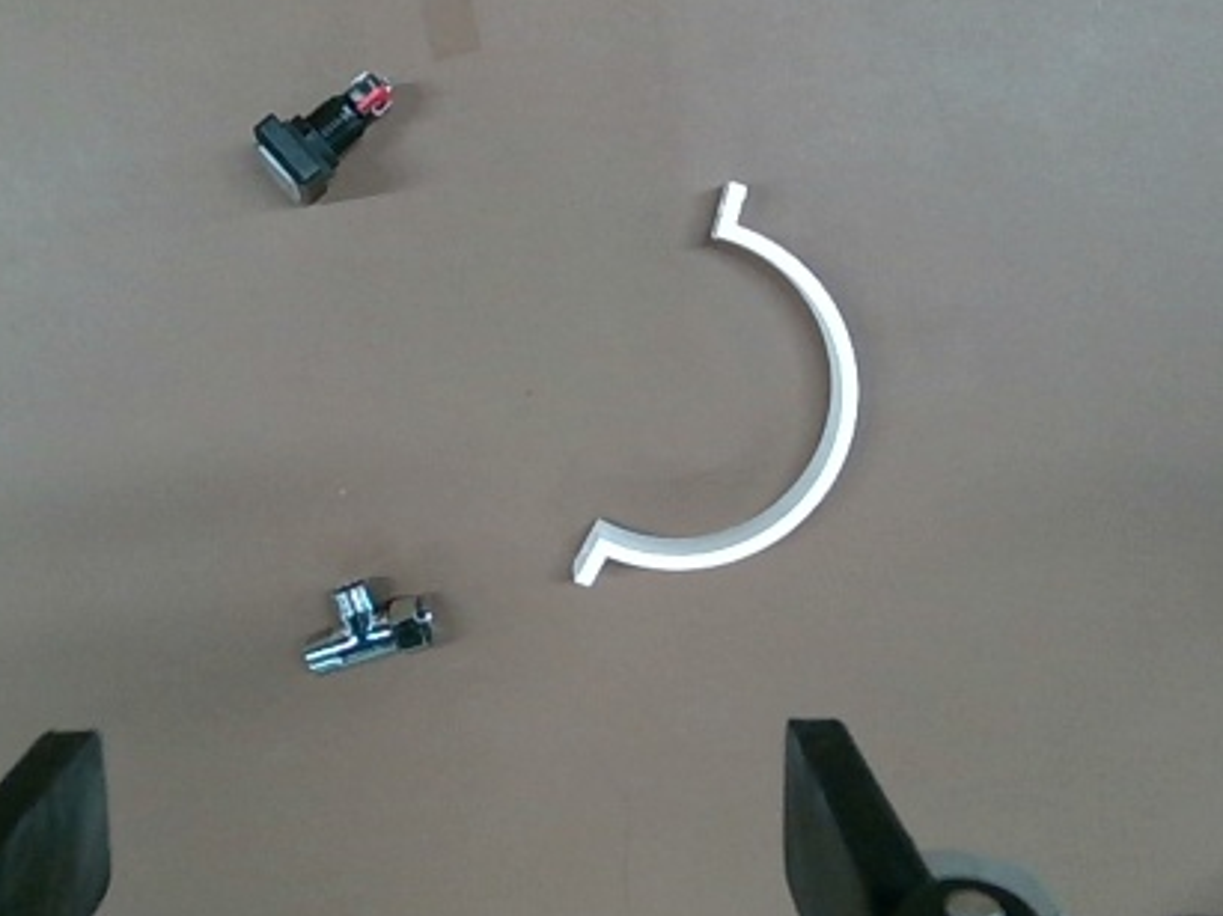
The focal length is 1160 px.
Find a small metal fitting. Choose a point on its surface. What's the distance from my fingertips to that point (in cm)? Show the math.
Where the fingertips would meet: at (451, 752), depth ≈ 16.4 cm
Small metal fitting: at (373, 629), depth ≈ 53.5 cm
Ahead = object depth − fingertip depth = 53.5 − 16.4 = 37.1 cm
Right of the fingertips ≈ -6.0 cm
Down from the fingertips ≈ 8.3 cm
Straight-line distance = √(ahead² + right² + down²) = √(37.1² + (-6.0)² + 8.3²) = 38.5 cm
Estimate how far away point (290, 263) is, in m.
0.540
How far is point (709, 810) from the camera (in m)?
0.548
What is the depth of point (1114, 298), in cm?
52.5
